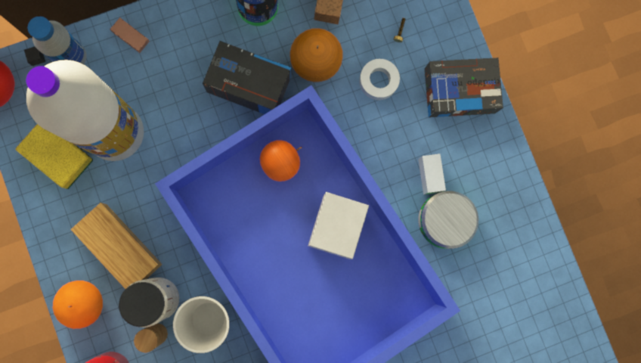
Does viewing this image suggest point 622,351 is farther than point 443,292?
Yes

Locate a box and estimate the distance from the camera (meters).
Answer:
(463, 87), 1.025 meters

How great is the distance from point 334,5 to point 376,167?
252 millimetres

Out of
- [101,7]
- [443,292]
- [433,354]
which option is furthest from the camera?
[101,7]

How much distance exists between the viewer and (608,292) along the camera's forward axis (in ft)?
6.531

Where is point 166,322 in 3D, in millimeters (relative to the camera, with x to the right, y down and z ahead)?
(-226, 207, 1011)

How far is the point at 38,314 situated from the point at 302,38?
1318 millimetres

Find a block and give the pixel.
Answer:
(431, 174)

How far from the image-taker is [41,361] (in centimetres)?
189.7

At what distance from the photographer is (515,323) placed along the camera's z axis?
1.034 m

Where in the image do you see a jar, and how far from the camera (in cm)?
(148, 302), 89.0 cm

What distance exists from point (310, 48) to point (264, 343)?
1.382ft

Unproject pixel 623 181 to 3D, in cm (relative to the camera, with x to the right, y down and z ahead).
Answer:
(89.4, -0.1, 202.8)

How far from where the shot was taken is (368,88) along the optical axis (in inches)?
41.05

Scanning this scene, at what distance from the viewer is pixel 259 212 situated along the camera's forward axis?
40.60 inches

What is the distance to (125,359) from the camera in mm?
994

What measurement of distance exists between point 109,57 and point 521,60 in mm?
1374

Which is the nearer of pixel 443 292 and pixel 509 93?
pixel 443 292

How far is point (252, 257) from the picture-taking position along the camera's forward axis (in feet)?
3.359

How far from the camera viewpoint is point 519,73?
2.048 metres
